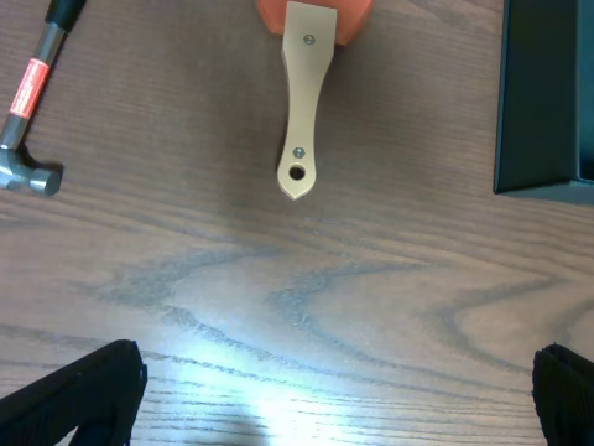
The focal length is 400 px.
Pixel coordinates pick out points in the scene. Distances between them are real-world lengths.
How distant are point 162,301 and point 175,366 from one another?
0.138ft

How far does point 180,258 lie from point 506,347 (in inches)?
9.46

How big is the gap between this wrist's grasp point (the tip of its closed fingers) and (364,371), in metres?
0.20

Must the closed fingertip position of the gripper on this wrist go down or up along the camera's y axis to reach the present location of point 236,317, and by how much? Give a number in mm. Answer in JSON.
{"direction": "down", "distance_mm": 28}

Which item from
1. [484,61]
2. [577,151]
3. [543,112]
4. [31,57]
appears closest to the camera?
[577,151]

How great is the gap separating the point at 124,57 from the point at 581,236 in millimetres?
352

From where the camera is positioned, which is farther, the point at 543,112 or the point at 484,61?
the point at 484,61

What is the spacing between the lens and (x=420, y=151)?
28.3cm

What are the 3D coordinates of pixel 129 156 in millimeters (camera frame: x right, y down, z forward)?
(-106, -42, 269)

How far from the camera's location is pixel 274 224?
27.3cm

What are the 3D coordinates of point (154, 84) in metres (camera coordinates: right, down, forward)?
(-0.092, -0.090, 0.272)

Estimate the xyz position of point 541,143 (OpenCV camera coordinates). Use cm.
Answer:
(15.2, -5.0, 23.4)

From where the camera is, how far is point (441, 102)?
0.28 metres

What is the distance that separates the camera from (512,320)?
0.28 metres

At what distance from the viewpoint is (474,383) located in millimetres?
279

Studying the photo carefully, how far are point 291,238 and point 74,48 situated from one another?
0.18m

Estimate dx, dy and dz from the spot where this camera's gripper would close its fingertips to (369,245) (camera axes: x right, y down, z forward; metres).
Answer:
(0.042, -0.018, 0.182)

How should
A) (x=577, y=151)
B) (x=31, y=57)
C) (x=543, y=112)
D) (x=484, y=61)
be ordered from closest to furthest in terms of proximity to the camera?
(x=577, y=151), (x=543, y=112), (x=31, y=57), (x=484, y=61)

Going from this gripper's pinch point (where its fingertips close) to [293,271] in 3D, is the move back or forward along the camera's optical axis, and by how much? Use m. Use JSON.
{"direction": "forward", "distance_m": 0.178}

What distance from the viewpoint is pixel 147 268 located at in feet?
0.88

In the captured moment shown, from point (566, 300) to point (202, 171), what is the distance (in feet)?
0.93

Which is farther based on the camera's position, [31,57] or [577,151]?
[31,57]

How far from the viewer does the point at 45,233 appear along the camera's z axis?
26.3cm

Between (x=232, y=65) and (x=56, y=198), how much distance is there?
0.14m

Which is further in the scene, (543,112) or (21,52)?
(21,52)

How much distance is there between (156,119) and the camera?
271mm

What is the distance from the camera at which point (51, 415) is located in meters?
0.07
